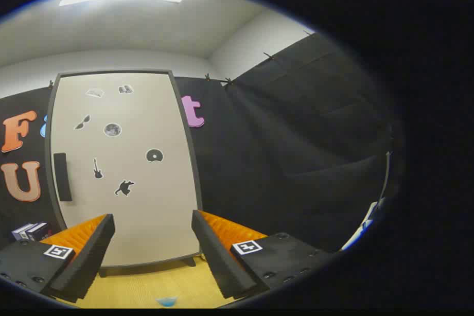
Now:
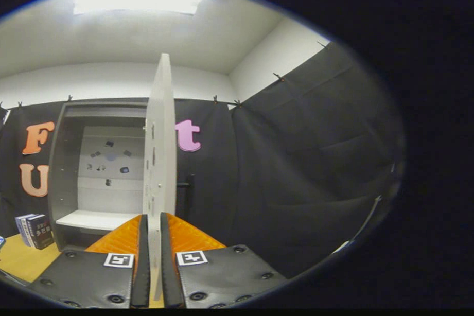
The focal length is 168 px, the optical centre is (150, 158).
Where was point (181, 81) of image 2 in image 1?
[165, 64]
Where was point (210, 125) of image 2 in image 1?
[207, 101]
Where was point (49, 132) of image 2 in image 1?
[30, 122]
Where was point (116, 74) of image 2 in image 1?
[93, 61]
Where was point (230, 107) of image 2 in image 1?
[222, 84]
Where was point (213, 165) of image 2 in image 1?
[220, 140]
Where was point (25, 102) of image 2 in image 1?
[0, 95]
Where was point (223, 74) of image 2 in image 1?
[203, 58]
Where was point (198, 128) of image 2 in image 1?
[198, 104]
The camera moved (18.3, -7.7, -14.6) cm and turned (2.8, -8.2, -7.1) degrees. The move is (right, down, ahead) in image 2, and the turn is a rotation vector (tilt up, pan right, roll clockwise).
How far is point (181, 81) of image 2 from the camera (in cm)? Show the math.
Same point in image 1: (165, 64)
Lens distortion: too large to triangulate
Depth ~ 216.1 cm
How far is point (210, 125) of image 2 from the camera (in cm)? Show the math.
Same point in image 1: (207, 101)
Lens distortion: too large to triangulate
Depth ~ 121.5 cm
